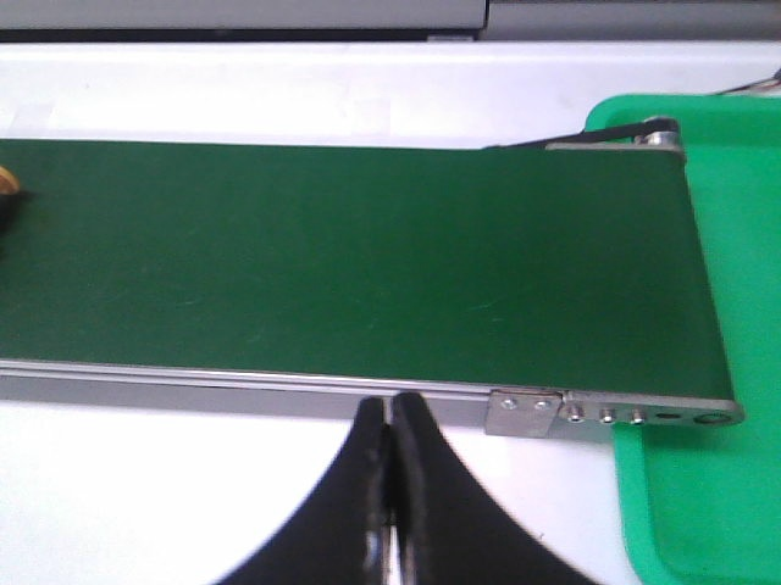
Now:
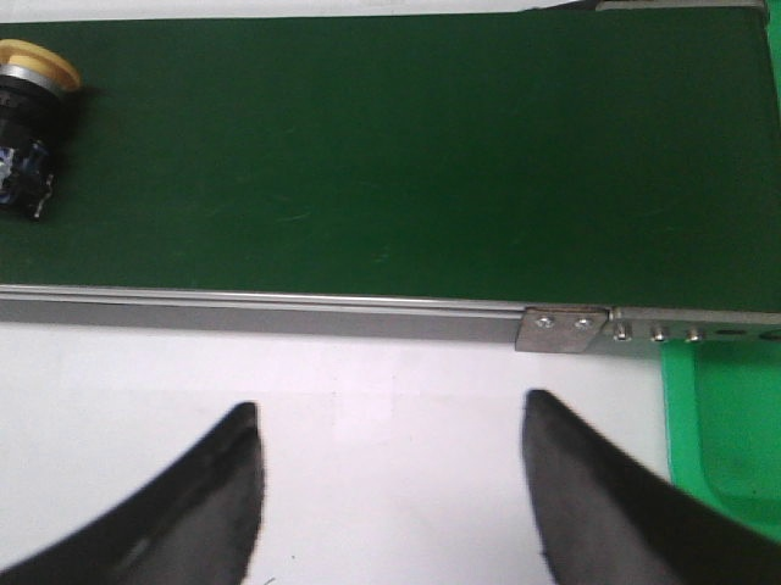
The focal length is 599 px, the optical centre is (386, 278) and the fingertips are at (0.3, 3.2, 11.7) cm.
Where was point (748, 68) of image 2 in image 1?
[671, 198]
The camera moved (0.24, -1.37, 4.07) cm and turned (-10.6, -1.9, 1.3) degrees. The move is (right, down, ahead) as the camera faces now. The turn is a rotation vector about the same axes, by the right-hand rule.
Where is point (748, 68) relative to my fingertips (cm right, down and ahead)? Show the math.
Same point in image 1: (671, 198)
Lens distortion: small
Without the rotation = (671, 198) rotated by (10.6, 1.9, -1.3) degrees = (706, 71)
Disparity in x = 706 − 748 = -42 px
Pixels from centre = 706 − 386 = 320 px
Depth = (focal length × move right − pixels from centre × move ahead) ÷ disparity = (599 × 0.24 − 320 × 4.07) ÷ (-42) = (143.76 − 1302.4) ÷ (-42) = -1158.64 ÷ (-42) = 27.6 cm
Right of the camera ≈ 16.5 cm
Down from the camera ≈ -9.6 cm
Offset = (right, down, depth) − fingertips = (16.5, -9.6, 27.6) − (0.3, 3.2, 11.7) = (16.2, -12.8, 15.9) cm
Between the fingers? no
